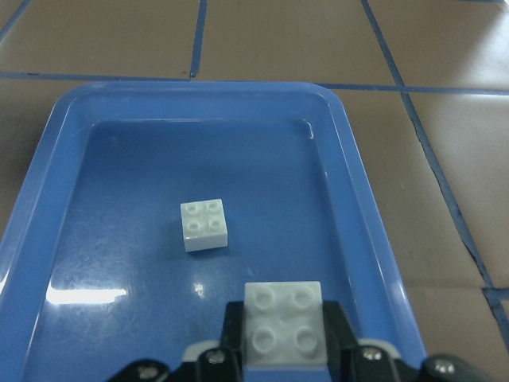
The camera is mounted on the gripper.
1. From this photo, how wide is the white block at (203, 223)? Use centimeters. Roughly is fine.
3 centimeters
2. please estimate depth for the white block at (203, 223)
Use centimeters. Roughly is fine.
27 centimeters
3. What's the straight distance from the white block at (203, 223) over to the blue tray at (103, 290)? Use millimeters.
83 millimeters
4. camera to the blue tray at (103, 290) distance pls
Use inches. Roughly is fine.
10 inches
